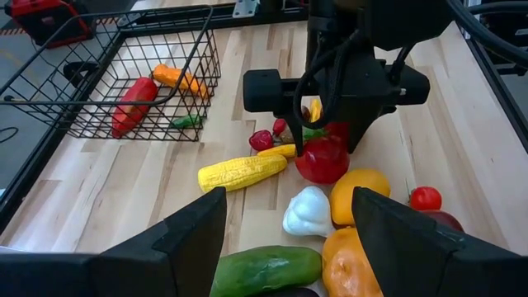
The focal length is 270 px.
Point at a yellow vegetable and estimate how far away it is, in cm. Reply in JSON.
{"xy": [239, 172], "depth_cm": 35.0}
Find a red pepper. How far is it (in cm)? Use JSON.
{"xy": [261, 139], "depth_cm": 38.7}
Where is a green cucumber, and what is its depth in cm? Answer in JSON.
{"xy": [262, 269], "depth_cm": 27.5}
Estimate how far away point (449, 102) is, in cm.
40.0
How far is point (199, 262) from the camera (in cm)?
7.6
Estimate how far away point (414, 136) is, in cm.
37.7
